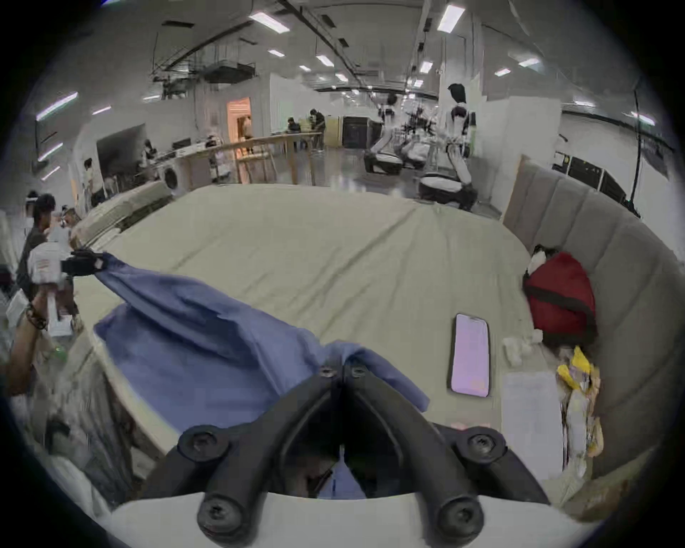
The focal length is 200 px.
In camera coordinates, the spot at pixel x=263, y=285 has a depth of 0.42 meters.
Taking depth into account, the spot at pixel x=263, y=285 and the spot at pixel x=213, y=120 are 8.52 meters apart.
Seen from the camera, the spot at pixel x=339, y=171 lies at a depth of 3.59 meters.
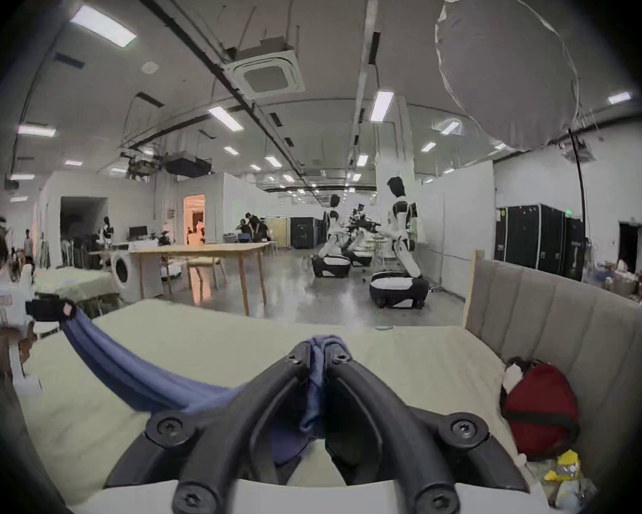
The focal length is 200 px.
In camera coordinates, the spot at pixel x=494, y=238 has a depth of 1.76 meters.
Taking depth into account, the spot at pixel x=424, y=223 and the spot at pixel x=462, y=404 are 3.49 meters apart.
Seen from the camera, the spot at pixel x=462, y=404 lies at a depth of 0.36 meters.
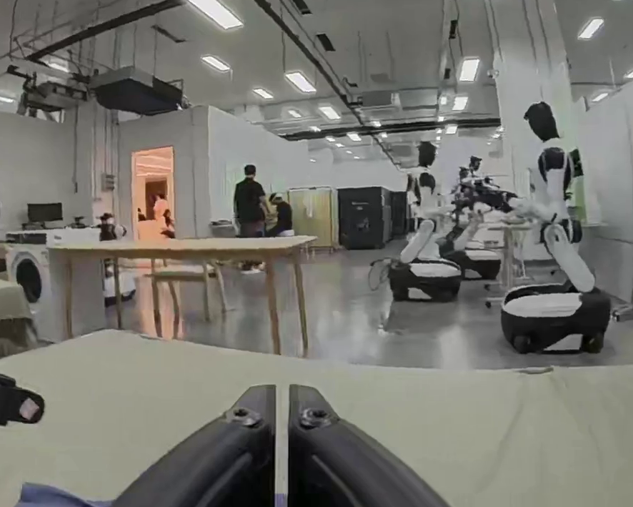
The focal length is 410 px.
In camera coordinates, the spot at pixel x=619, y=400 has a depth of 0.74 meters.
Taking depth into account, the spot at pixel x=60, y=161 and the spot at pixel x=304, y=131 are 5.34 meters apart.
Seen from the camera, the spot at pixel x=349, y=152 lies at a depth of 8.60 meters.
